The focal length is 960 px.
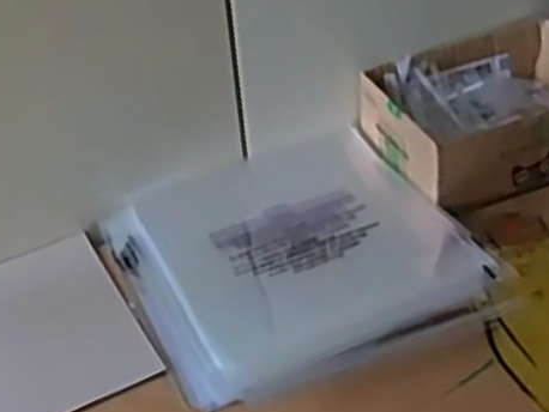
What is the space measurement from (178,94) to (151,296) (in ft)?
0.540

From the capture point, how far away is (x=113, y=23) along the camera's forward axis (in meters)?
0.721

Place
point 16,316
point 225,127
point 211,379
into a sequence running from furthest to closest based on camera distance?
1. point 225,127
2. point 16,316
3. point 211,379

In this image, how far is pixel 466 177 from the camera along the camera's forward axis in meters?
0.723

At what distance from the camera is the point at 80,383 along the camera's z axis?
2.121 ft

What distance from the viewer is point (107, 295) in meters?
0.704

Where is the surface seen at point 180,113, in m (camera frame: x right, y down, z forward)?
(-0.075, -0.074, 0.757)

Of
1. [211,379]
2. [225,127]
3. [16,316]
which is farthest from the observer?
[225,127]

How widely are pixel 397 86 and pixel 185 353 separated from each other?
0.290 meters

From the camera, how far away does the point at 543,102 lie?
82.6cm

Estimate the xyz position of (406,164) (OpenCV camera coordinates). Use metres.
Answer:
(0.105, -0.033, 0.762)

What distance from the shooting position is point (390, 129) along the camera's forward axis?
2.503 ft

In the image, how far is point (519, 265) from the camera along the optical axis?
27.63 inches

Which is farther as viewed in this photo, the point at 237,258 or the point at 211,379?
the point at 237,258

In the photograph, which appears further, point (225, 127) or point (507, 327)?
point (225, 127)

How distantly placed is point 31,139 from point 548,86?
1.446ft

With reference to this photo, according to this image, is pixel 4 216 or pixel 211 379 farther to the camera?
pixel 4 216

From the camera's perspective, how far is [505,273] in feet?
2.214

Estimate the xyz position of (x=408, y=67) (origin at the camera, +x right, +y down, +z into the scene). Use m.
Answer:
(0.113, -0.117, 0.805)

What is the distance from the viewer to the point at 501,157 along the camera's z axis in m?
0.726

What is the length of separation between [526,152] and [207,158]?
25.2 cm

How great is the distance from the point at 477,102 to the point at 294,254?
219mm

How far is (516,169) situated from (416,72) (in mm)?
126
